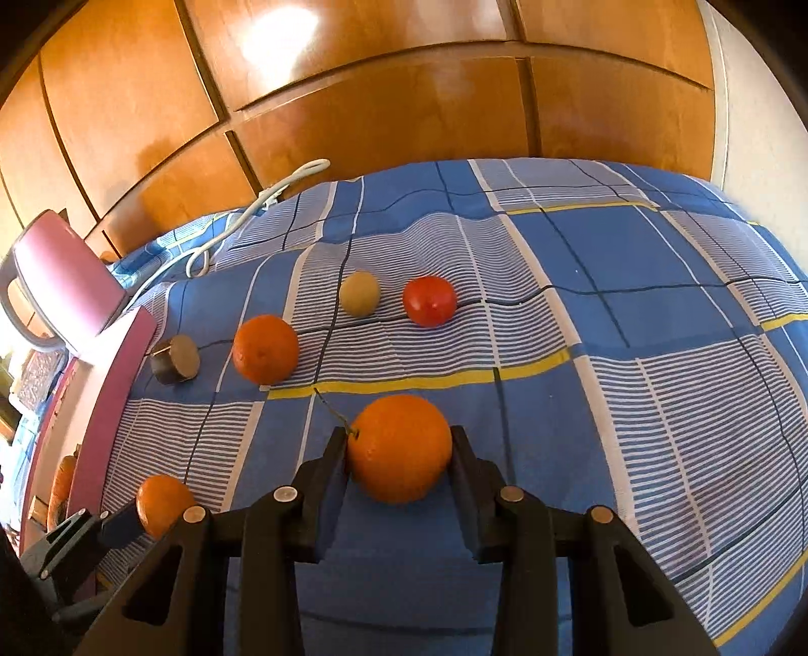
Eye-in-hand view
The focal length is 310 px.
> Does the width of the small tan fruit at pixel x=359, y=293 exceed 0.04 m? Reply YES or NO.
NO
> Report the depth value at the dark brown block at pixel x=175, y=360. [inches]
I'd say 6.9 in.
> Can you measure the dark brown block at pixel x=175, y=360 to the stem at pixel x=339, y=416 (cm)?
Just about 13.2 cm.
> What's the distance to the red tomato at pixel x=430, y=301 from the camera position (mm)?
Around 158 mm.
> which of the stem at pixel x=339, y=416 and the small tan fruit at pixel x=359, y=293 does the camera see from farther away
The small tan fruit is more distant.
